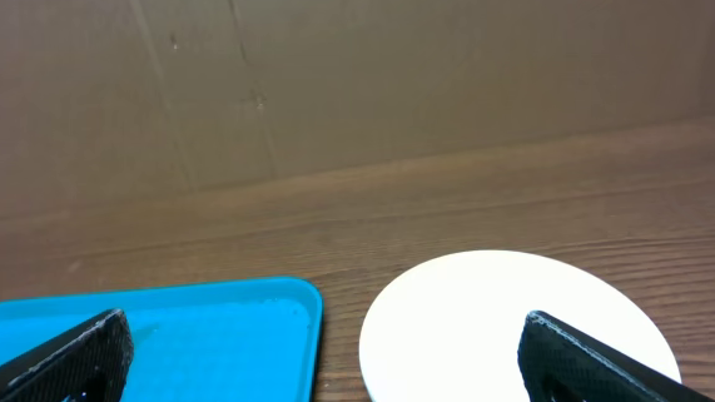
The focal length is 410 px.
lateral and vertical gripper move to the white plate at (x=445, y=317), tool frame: Right: 9.5 cm, then down: 15.9 cm
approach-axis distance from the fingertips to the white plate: 17.7 cm
